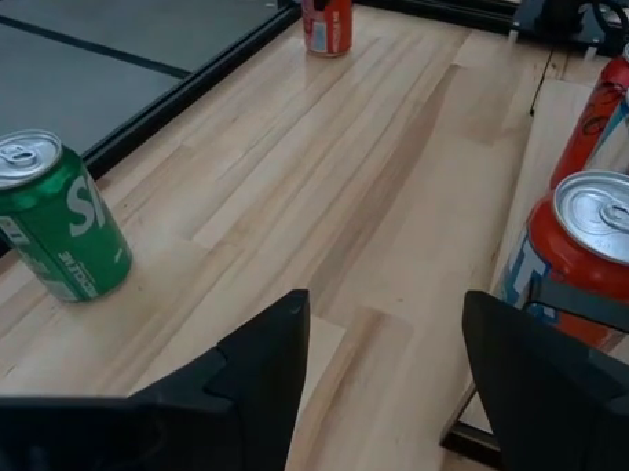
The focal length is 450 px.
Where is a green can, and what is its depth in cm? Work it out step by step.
Location: (33, 190)
Edge pixels: (14, 247), (91, 178)
Apparent size = √((91 − 14)² + (247 − 178)²) = 103 px
Physical size ≈ 6.5 cm
Distance from the camera = focal length × physical size / apparent size = 450 × 6.5 / 103 = 28.4 cm
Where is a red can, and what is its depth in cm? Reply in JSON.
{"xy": [604, 238], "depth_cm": 18.0}
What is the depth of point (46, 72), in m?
2.117
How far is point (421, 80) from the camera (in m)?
0.570
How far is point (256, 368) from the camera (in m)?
0.067
